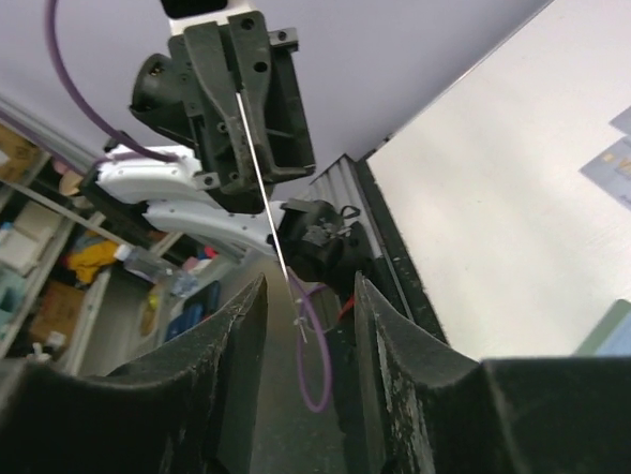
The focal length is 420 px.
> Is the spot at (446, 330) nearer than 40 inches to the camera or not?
yes
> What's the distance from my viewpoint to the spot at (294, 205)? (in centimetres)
I'd say 51 centimetres.
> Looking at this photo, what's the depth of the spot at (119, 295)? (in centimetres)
273 centimetres.
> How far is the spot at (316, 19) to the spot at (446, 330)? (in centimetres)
My estimate is 49 centimetres.
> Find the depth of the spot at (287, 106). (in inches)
The depth is 10 inches.
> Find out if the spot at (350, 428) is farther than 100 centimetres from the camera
no
